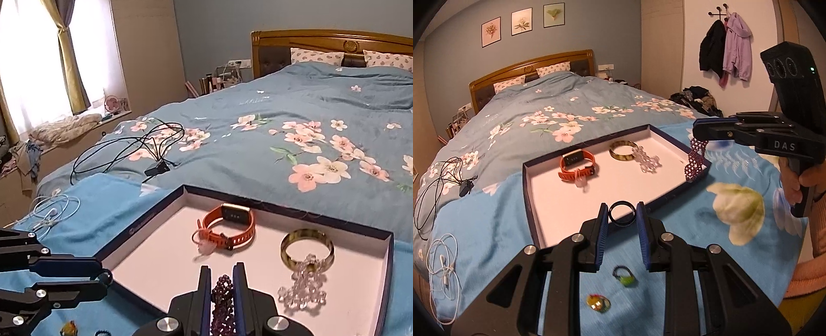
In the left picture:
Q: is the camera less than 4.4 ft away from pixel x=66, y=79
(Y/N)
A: N
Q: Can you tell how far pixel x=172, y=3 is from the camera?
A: 8.6 ft
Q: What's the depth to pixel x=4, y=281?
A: 1.0 ft
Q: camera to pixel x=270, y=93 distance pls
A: 4.7 ft
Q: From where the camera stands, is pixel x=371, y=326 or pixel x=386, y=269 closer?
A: Pixel x=371, y=326
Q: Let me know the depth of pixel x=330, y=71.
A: 5.5 ft
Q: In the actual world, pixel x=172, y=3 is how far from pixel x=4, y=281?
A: 10.2 ft
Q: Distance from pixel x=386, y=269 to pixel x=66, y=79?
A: 9.0 ft
